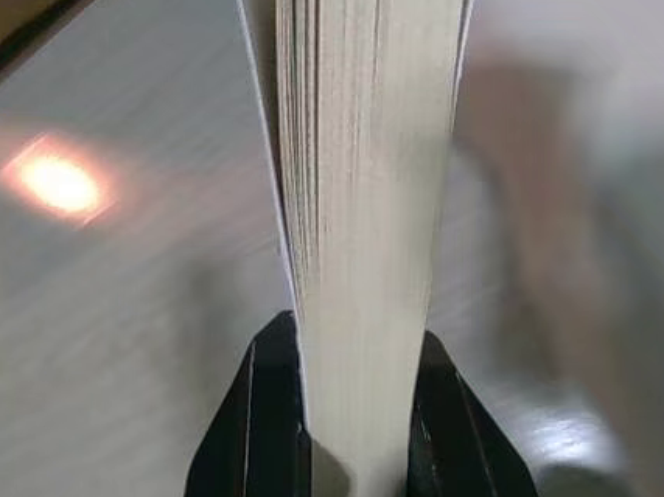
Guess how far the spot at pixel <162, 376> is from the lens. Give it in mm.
I'd say 880 millimeters.
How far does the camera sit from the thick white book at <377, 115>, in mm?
It's roughly 68 millimeters from the lens.
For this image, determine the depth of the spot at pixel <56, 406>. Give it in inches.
Roughly 36.5 inches from the viewpoint.
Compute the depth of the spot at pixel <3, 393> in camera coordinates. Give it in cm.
About 96.6 centimeters from the camera.
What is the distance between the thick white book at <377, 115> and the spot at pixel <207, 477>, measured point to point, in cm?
About 4.3 centimeters, straight-line.
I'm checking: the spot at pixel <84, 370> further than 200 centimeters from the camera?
No.
